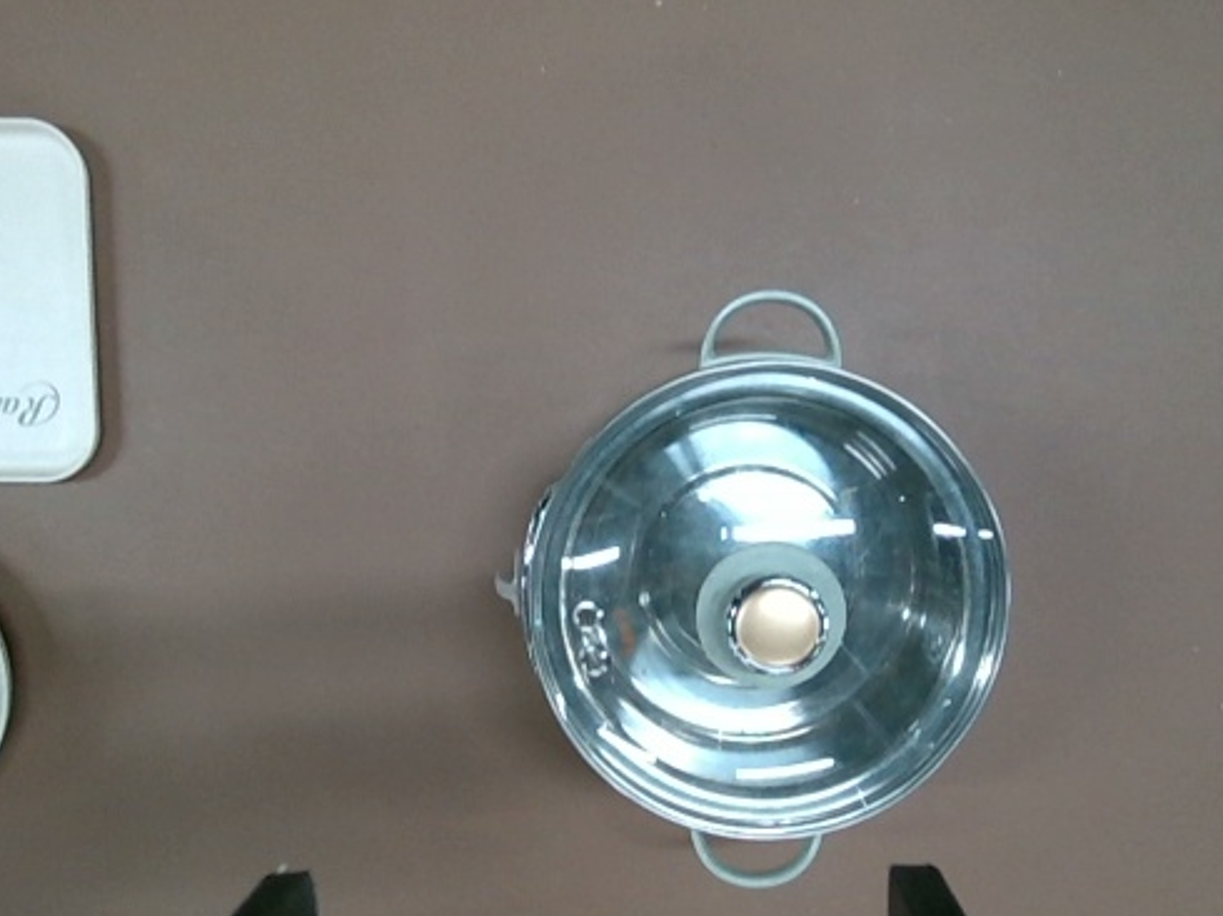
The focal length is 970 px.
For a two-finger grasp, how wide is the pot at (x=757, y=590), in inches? about 9.5 inches
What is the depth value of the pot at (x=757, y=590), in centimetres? about 43.5 centimetres
